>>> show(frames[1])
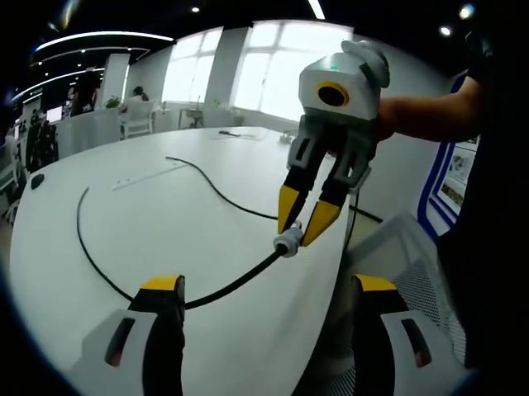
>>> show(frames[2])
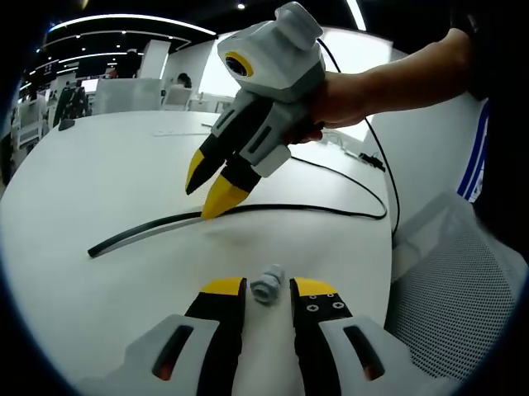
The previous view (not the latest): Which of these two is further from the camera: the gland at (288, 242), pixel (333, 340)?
pixel (333, 340)
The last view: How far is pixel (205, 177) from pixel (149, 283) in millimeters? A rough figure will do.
118 millimeters
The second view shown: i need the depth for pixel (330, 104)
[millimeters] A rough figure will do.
129 millimeters
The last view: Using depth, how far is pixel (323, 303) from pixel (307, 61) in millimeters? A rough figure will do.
153 millimeters
